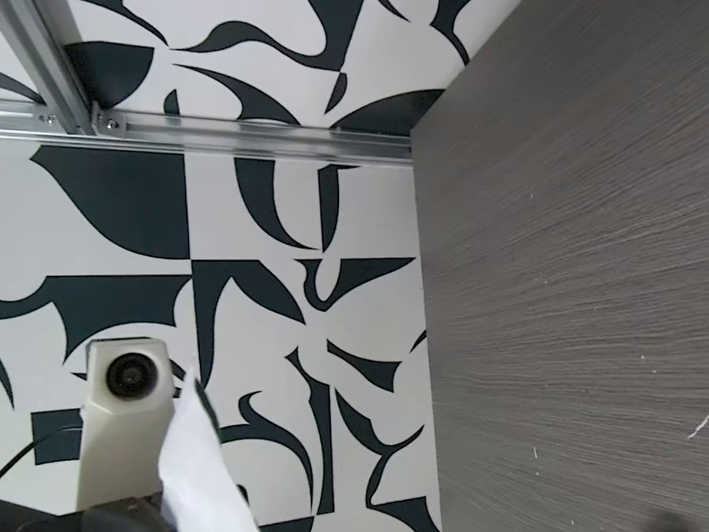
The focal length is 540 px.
**Question:** Which one is farther, camera-wise: the spot at column 370, row 378 or the spot at column 453, row 194?
**Answer:** The spot at column 370, row 378.

**Question:** Between the spot at column 691, row 134 and the spot at column 468, row 183, how far is it?
**Answer:** 29.0 centimeters.

**Question:** Between the spot at column 514, row 198 and the spot at column 339, row 136, which is further from where the shot was taken?
**Answer:** The spot at column 339, row 136.

**Question:** Quick one: depth of the spot at column 468, row 183?
**Answer:** 57.4 centimeters.

**Question:** how far away is the spot at column 691, row 134 from the camera in this shot
**Answer:** 29.2 centimeters.

**Question:** Based on this photo, what's the distance between the spot at column 94, row 63 and the spot at column 370, row 378?
**Answer:** 45.2 centimeters.

**Question:** how far away is the spot at column 94, row 63 from the camera in this shot
**Answer:** 62.6 centimeters.

